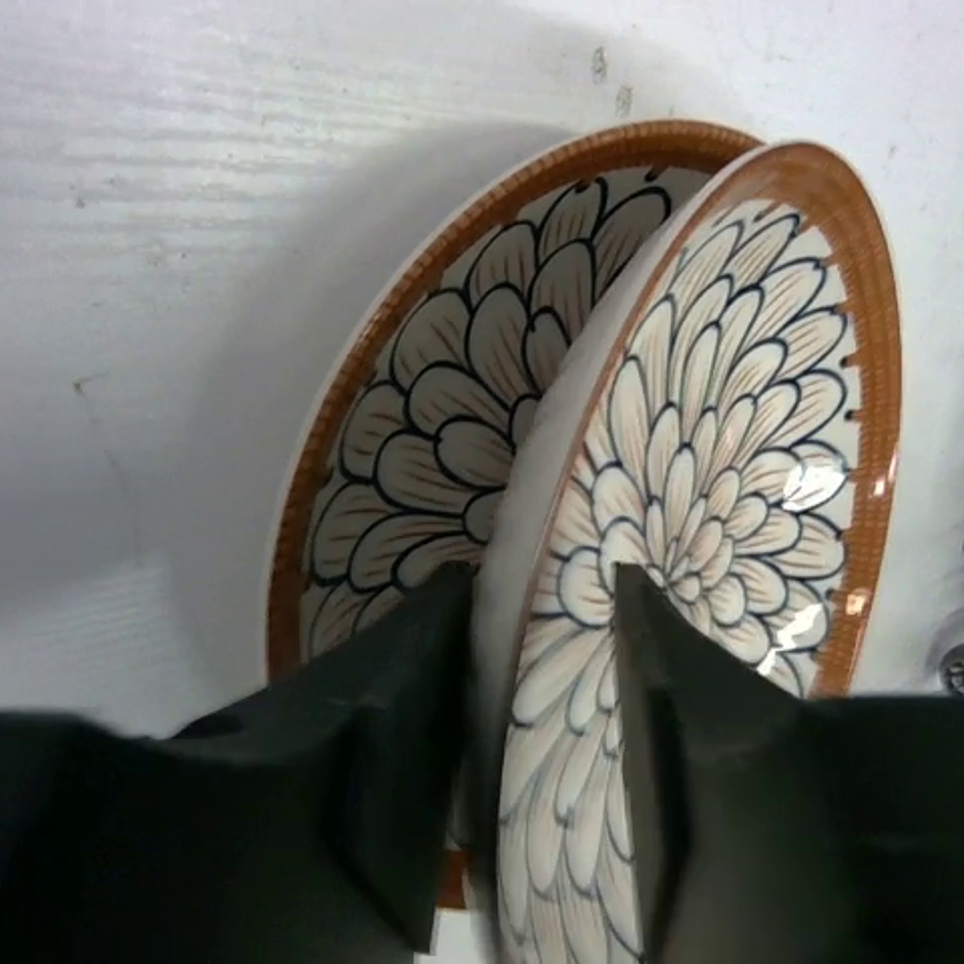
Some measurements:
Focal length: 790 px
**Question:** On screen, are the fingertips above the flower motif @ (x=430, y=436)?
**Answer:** no

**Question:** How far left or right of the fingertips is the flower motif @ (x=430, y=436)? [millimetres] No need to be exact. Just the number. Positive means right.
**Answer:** -24

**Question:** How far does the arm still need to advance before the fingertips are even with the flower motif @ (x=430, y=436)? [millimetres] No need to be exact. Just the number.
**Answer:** 32

